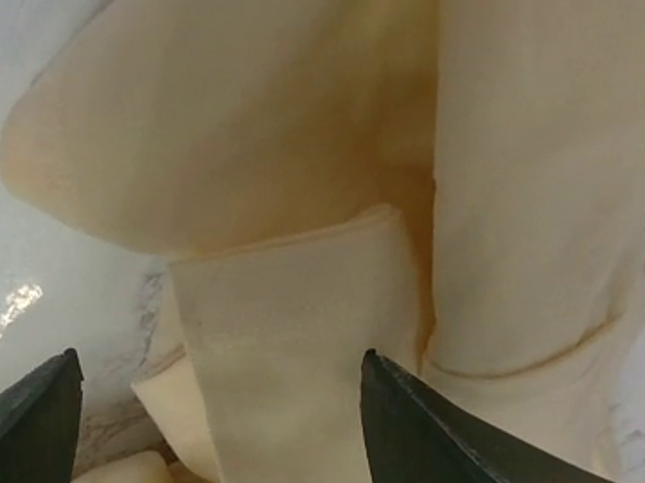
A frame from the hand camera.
Measure how far the cream cloth located at (300, 431) is from the gripper's fingertips. Roughly is fine. My estimate: 2 cm.
